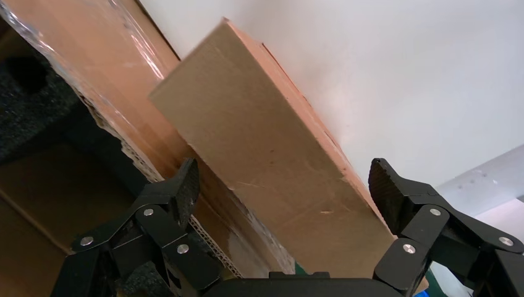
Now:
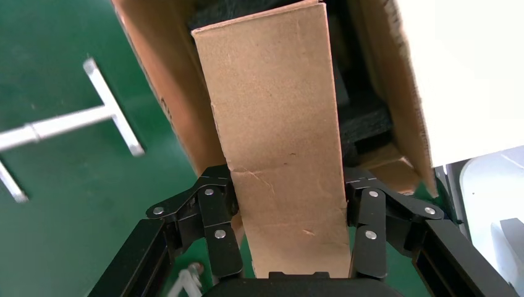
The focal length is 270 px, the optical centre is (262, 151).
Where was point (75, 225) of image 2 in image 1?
out of view
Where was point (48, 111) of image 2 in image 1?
out of view
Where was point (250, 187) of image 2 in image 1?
moved
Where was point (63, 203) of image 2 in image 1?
out of view
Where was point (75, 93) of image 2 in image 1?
out of view
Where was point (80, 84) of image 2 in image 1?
out of view
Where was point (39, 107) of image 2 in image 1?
out of view
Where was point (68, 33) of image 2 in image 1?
out of view
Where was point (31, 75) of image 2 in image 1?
out of view
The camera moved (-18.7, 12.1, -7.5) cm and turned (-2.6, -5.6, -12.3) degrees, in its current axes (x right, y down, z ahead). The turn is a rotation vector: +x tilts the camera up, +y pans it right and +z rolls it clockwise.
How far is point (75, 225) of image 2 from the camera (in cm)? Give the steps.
In image 1: out of view, so can't triangulate
Depth by eye: about 154.8 cm
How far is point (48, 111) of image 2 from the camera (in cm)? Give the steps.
In image 1: out of view, so can't triangulate
Depth by eye: about 124.9 cm
